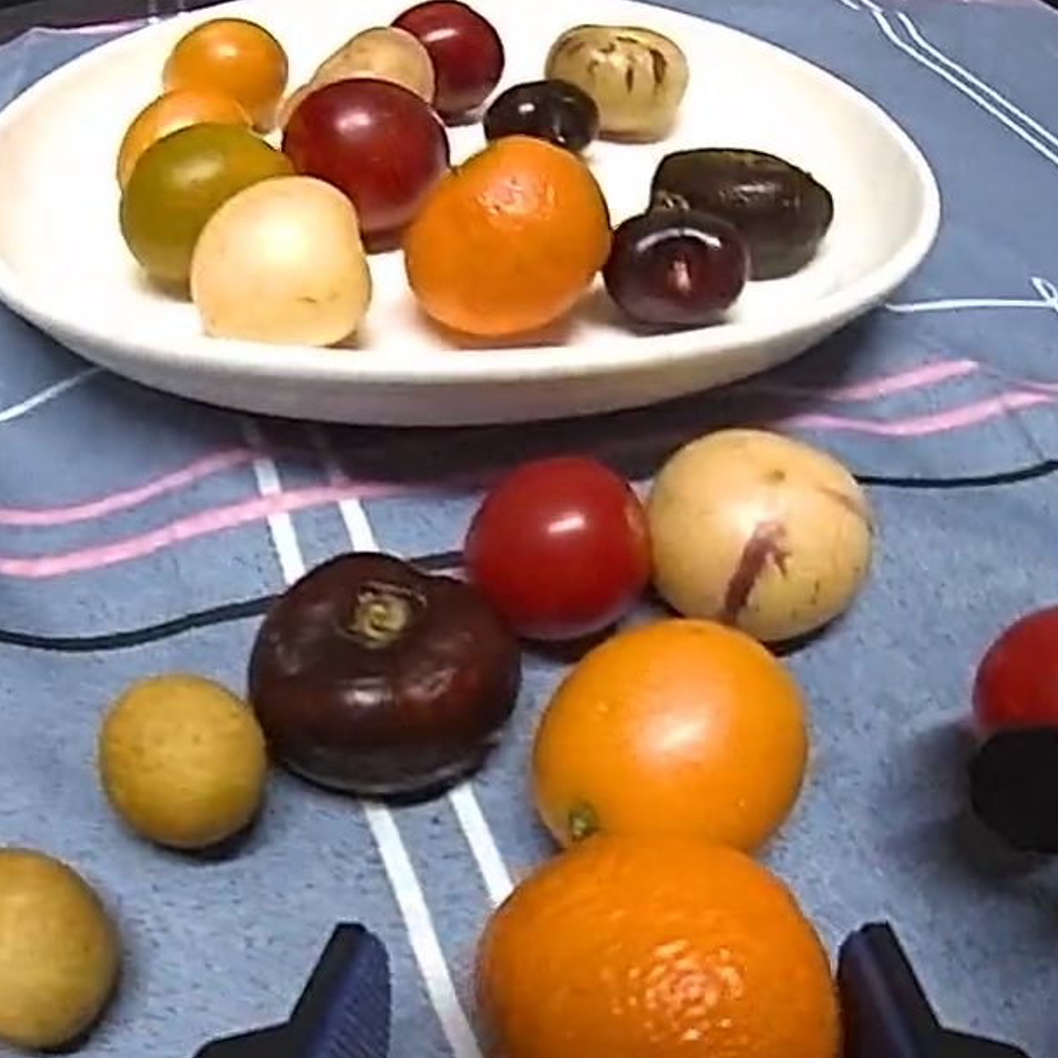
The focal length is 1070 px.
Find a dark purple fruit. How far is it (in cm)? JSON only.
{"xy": [384, 674], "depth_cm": 15.0}
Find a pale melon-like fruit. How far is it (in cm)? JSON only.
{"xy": [758, 535], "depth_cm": 17.1}
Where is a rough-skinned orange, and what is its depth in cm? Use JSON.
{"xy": [657, 1022], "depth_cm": 10.2}
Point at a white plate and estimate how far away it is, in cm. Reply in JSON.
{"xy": [436, 388], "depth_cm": 17.7}
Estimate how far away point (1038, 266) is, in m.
0.294
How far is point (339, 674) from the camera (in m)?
0.149
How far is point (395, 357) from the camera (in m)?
0.169
